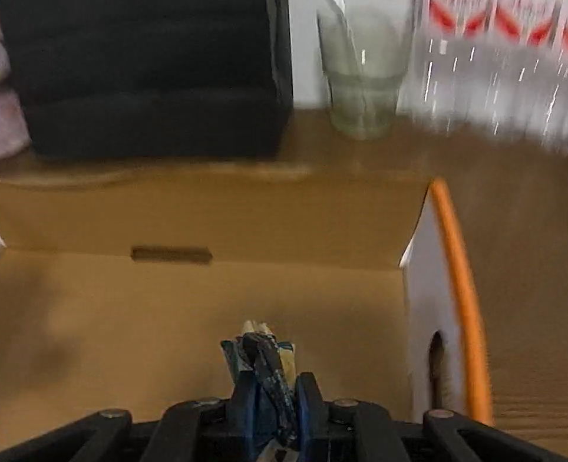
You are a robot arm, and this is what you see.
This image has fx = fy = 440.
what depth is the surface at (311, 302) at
0.256 m
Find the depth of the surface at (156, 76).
0.335 m
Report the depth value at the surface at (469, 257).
0.279 m
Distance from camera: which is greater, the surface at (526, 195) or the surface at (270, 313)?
The surface at (526, 195)
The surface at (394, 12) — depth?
0.375 m
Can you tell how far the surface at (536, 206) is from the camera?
0.318 m
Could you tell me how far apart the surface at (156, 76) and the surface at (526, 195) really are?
0.321 m
